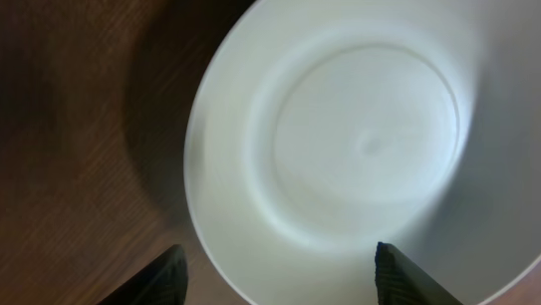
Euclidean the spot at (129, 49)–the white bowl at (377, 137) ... 6 inches
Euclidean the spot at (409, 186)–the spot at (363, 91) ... 3 inches
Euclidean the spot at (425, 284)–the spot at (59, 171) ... 8 inches
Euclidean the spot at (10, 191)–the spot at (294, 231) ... 7 inches
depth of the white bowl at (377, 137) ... 8 inches
